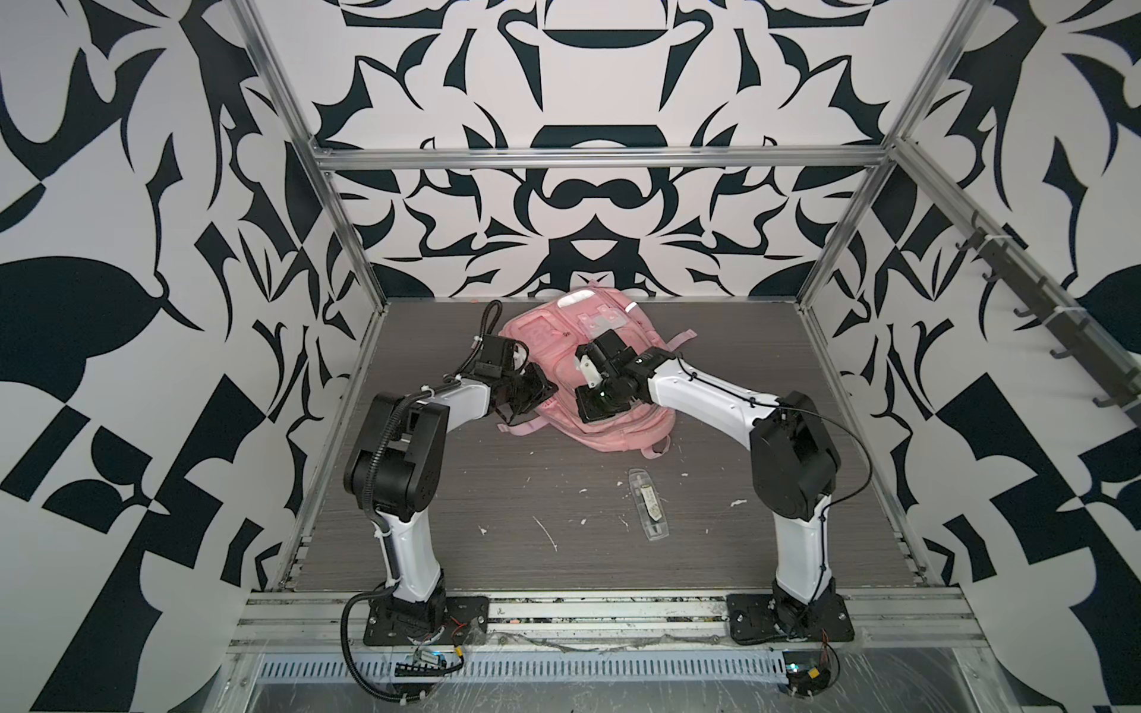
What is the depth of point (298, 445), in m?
0.928
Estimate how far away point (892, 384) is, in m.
0.958
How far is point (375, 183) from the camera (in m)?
1.025
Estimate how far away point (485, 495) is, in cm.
89.5
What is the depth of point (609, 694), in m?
0.692
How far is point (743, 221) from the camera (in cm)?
110.7
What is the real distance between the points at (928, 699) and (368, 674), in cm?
86.7
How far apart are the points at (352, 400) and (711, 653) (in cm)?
91.1
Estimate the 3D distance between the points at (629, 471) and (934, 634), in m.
0.560
